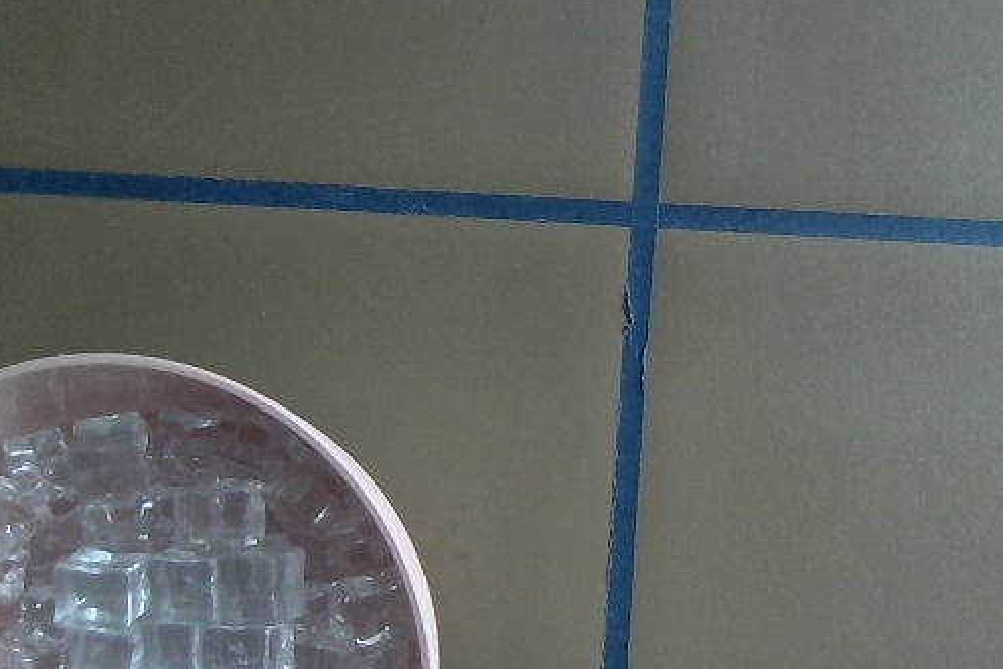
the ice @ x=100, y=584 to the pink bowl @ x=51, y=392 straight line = 0.067 meters.
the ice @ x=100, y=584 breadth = 0.030 meters.
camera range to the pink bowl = 0.298 meters.
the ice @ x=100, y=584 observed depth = 0.315 meters.
